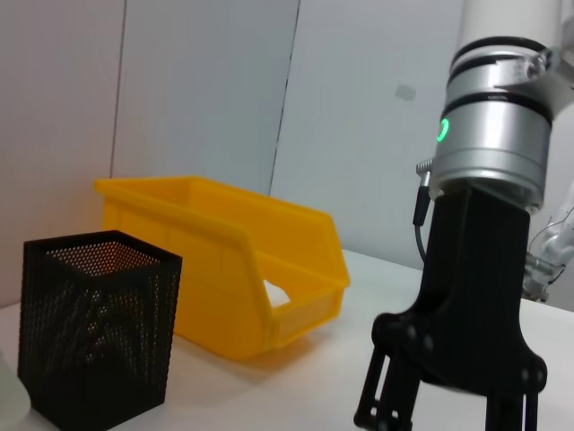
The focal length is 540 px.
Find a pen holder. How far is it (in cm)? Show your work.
Position in the image: (95, 331)
Opposite edges: (20, 327), (172, 335)
Apparent span = √((172 - 20)² + (335 - 327)²) = 152 px
True span ≈ 9.7 cm
Distance = focal length × true span / apparent span = 540 × 9.7 / 152 = 34.5 cm
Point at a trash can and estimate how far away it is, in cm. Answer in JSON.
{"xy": [224, 251], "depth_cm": 44.7}
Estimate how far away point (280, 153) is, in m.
0.954
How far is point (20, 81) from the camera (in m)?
0.463
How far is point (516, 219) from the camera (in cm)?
27.9
